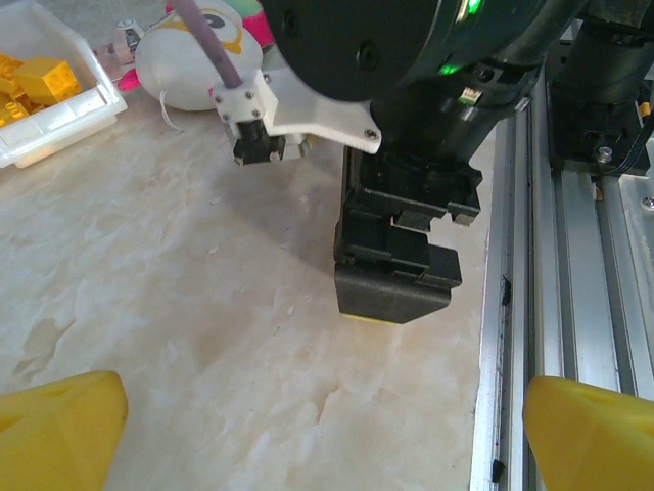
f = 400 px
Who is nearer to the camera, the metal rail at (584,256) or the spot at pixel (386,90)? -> the spot at pixel (386,90)
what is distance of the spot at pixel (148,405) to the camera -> around 237 millimeters
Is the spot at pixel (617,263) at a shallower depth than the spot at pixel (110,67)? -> yep
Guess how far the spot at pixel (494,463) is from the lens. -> around 212 millimeters
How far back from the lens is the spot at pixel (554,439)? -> around 83 millimeters
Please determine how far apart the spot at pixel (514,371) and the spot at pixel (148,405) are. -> around 219 millimeters
